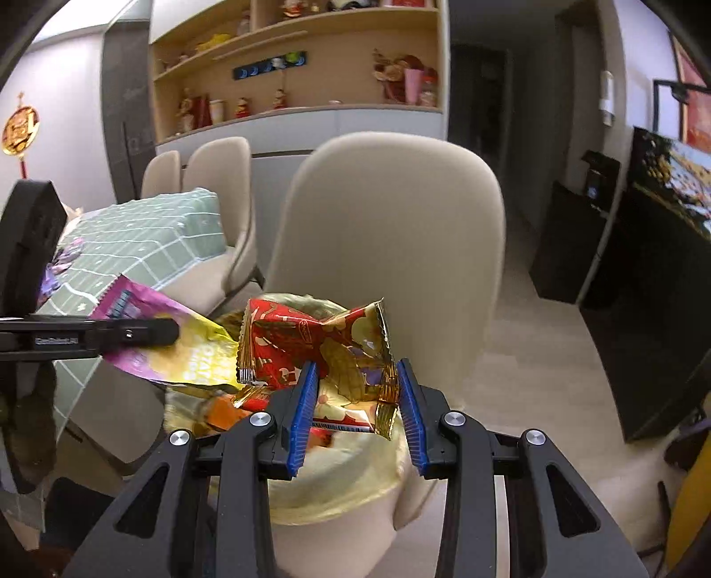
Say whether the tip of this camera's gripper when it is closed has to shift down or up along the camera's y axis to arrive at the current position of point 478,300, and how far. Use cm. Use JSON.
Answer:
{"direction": "up", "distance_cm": 3.4}

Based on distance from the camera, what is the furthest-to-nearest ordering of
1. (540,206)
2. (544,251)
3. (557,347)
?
(540,206), (544,251), (557,347)

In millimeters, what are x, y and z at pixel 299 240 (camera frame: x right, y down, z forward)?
(-103, -107, 483)

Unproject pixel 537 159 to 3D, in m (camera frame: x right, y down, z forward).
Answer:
(1.739, -1.339, 1.968)

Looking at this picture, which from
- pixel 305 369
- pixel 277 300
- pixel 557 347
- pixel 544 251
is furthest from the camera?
pixel 544 251

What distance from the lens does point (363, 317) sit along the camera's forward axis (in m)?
0.108

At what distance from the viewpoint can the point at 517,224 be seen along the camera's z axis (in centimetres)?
240.8

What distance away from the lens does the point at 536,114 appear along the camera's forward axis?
173.8 centimetres

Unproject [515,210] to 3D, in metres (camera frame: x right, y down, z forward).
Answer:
(1.897, -1.062, 2.761)

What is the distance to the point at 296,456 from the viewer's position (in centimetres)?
7.1

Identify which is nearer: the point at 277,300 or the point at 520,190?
the point at 277,300

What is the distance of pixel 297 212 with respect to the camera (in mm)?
470

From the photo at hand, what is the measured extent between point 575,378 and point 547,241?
85.0cm

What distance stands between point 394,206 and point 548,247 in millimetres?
1499

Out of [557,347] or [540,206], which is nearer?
[557,347]

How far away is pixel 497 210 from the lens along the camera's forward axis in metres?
0.309

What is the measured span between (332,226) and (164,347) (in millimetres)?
341

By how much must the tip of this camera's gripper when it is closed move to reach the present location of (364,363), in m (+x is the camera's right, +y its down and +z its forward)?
(0.002, -0.010, -0.018)

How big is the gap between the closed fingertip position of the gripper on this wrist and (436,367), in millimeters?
307

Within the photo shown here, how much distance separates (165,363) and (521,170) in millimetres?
3248

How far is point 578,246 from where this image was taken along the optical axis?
1.202m

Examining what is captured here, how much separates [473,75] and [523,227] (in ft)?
7.269

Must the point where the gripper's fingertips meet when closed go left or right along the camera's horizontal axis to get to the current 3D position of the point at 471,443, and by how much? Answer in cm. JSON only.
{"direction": "right", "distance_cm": 3.1}

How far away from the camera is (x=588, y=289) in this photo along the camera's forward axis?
4.248 feet

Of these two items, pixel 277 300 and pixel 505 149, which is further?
pixel 505 149

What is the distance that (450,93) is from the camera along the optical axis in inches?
29.97

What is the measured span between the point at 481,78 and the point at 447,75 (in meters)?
3.028
